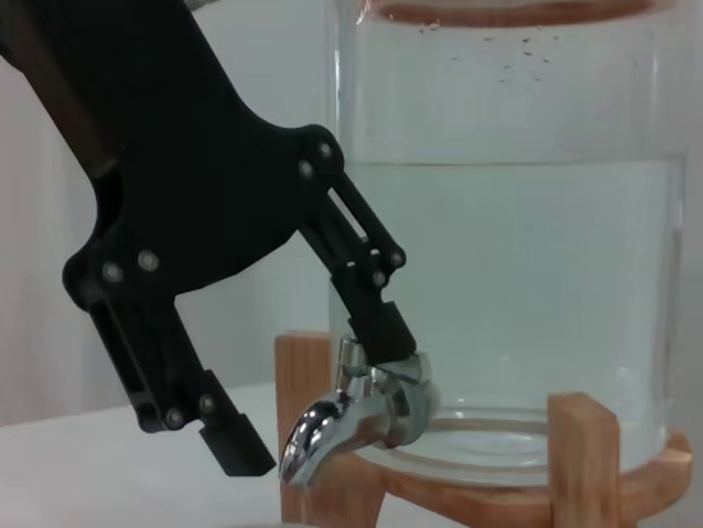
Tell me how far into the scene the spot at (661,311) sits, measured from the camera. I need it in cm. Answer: Roughly 36.9 centimetres from the viewpoint.
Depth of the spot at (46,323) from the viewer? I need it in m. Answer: The camera is 1.442 metres from the spot at (46,323).
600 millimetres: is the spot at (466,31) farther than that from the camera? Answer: No
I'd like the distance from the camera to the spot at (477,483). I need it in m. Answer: That's 0.373 metres.
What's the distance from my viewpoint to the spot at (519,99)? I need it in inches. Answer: Its depth is about 13.7 inches.
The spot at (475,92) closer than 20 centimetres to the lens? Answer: No
